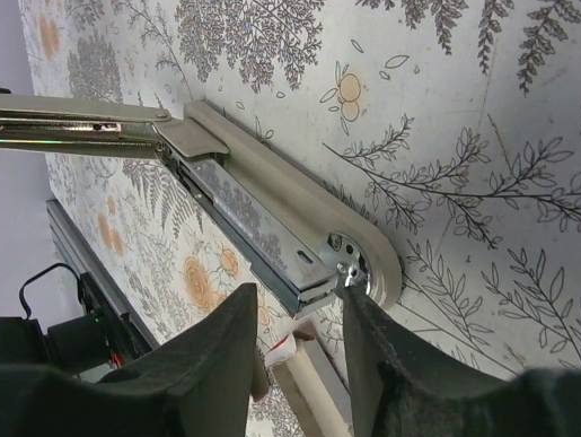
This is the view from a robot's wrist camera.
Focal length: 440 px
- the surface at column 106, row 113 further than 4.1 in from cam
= yes
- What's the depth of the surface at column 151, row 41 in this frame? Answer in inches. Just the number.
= 11.0
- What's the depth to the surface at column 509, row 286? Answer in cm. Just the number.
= 12.5
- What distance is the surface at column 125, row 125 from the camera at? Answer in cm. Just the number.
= 20.7
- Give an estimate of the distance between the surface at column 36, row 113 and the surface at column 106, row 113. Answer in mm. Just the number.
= 28
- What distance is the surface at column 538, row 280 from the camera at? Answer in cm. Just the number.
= 11.8
